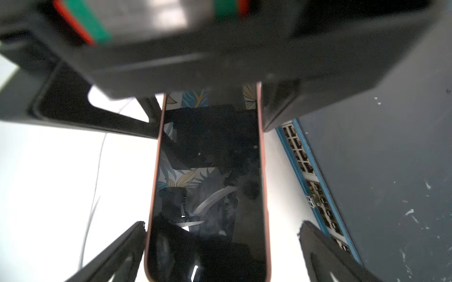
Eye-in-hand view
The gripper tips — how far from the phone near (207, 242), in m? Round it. Approximately 0.01 m.
